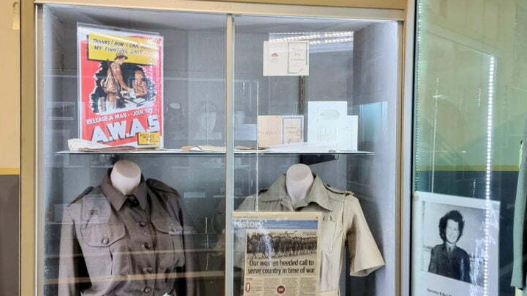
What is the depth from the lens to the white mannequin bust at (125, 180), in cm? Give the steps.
Edges: (125, 159), (125, 196)
Physical size parallel to the image plane ≈ 12.9 cm
Apparent size = 196 - 159 = 37 px
Focal length ≈ 630 px
Distance = focal length × physical size / apparent size = 630 × 12.9 / 37 = 219.6 cm
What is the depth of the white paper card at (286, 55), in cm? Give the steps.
Edges: (262, 57), (309, 57)
Physical size parallel to the image plane ≈ 16.6 cm
Apparent size = 309 - 262 = 47 px
Distance = focal length × physical size / apparent size = 630 × 16.6 / 47 = 222.5 cm
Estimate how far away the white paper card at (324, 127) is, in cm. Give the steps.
Edges: (328, 101), (328, 147)
Physical size parallel to the image plane ≈ 17.0 cm
Apparent size = 147 - 101 = 46 px
Distance = focal length × physical size / apparent size = 630 × 17.0 / 46 = 232.8 cm
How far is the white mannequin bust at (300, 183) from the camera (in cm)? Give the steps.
Edges: (300, 163), (299, 206)
Physical size parallel to the image plane ≈ 15.8 cm
Apparent size = √((300 - 299)² + (206 - 163)²) = 43 px
Distance = focal length × physical size / apparent size = 630 × 15.8 / 43 = 231.5 cm
